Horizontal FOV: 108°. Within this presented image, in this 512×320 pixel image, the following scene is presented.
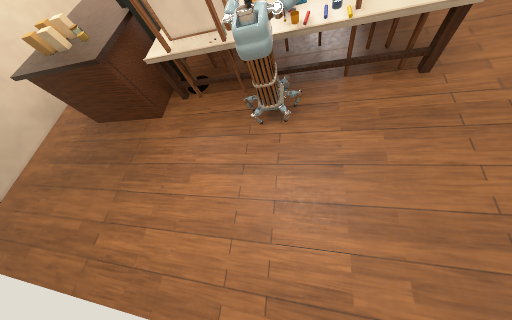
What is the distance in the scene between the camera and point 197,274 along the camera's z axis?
6.118 ft

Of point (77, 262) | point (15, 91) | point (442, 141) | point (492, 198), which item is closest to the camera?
point (492, 198)

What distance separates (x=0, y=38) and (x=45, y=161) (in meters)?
2.18

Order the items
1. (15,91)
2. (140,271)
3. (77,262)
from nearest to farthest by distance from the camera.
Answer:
(140,271), (77,262), (15,91)

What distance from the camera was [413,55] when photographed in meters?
2.03

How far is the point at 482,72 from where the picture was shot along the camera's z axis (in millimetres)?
1998

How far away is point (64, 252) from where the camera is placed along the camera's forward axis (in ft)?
7.89

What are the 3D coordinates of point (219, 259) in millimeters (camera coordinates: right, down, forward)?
(-362, 988, 1872)

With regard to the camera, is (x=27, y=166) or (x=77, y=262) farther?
(x=27, y=166)

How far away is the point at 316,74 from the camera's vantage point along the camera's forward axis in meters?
2.60

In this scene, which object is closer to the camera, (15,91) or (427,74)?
(427,74)

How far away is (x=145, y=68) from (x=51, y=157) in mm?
2518

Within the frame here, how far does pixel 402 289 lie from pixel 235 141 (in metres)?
2.11

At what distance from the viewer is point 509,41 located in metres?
2.07

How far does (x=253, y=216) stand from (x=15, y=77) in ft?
11.86

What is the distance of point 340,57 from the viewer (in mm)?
2617

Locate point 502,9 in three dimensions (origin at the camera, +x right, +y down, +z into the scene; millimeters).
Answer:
(2968, -1812, 2270)

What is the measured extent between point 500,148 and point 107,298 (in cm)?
405.6

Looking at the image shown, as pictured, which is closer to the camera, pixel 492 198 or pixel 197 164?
pixel 492 198

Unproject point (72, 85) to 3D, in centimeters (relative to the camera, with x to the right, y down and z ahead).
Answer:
(-253.5, -102.9, 260.4)

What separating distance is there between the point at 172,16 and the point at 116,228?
265.2cm

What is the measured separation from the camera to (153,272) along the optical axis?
198.9cm

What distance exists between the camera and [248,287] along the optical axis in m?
1.70
